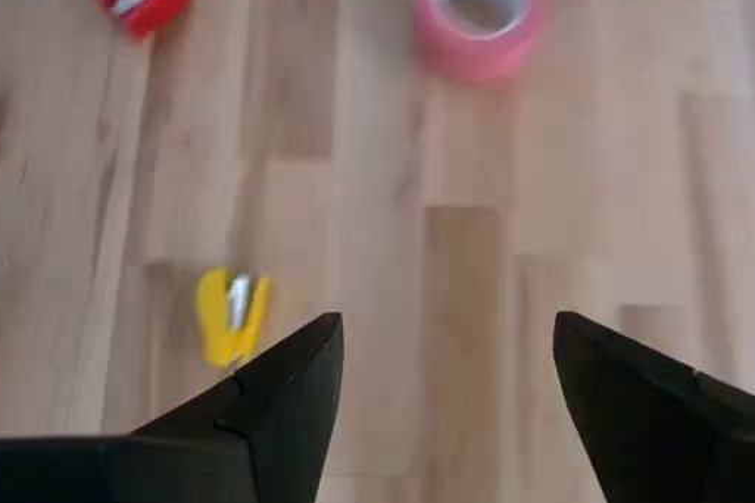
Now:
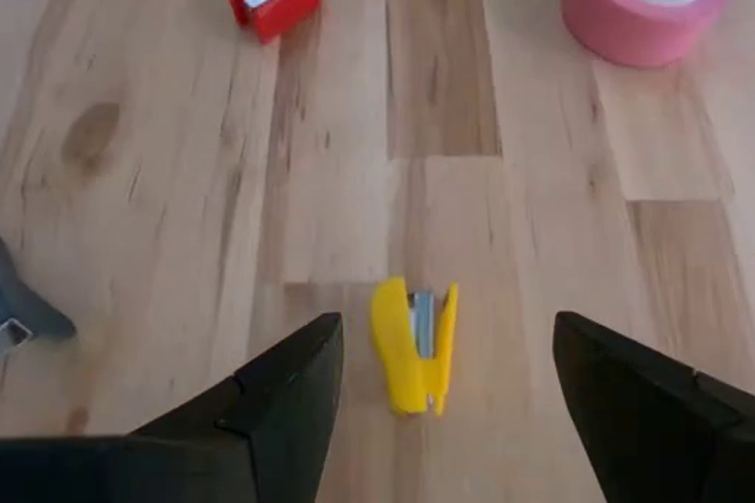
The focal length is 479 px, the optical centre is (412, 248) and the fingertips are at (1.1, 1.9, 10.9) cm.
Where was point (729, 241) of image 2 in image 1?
[498, 244]
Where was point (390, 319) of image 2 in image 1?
[211, 298]
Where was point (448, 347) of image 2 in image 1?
[255, 320]
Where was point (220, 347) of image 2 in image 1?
[93, 315]
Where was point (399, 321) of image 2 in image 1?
[218, 300]
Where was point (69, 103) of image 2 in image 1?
out of view
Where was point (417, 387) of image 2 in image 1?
[226, 348]
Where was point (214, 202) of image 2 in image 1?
[90, 193]
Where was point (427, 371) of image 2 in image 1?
[235, 337]
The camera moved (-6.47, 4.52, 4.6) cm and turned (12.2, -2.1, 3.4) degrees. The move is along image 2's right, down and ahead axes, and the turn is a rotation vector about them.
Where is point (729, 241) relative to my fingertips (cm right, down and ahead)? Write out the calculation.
Same point in image 1: (498, 244)
Lens distortion: small
With the camera's turn undone = (498, 244) rotated by (-12.2, 2.1, -3.4) degrees = (521, 342)
Disparity in x = 521 - 729 = -208 px
Pixels from centre = 521 - 412 = 109 px
Depth = (focal length * move right - pixels from centre * move ahead) / disparity = (479 * (-6.47) - 109 * 4.6) / (-208) = (-3099.13 - 501.4) / (-208) = -3600.53 / (-208) = 17.3 cm
Right of the camera: about 11.6 cm
Down from the camera: about -0.2 cm
From the fingertips = (right, down, depth) - fingertips = (11.6, -0.2, 17.3) - (1.1, 1.9, 10.9) = (10.5, -2.1, 6.4) cm
Is that point where the fingertips would close? no
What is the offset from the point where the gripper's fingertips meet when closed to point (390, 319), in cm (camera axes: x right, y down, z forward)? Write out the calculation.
Same point in image 1: (211, 298)
Lens distortion: small
With the camera's turn undone = (211, 298) rotated by (-12.2, 2.1, -3.4) degrees = (229, 416)
Disparity in x = 229 - 390 = -161 px
Pixels from centre = 229 - 412 = -183 px
Depth = (focal length * move right - pixels from centre * move ahead) / disparity = (479 * (-6.47) - (-183) * 4.6) / (-161) = (-3099.13 - (-841.8)) / (-161) = -2257.33 / (-161) = 14.0 cm
Right of the camera = (x - centre x) * depth / focal length = (390 - 412) * 14.0 / 479 = -0.6 cm
Down from the camera = (y - centre y) * depth / focal length = (319 - 248) * 14.0 / 479 = 2.1 cm
From the fingertips = (right, down, depth) - fingertips = (-0.6, 2.1, 14.0) - (1.1, 1.9, 10.9) = (-1.7, 0.2, 3.1) cm
Is that point where the fingertips would close? no
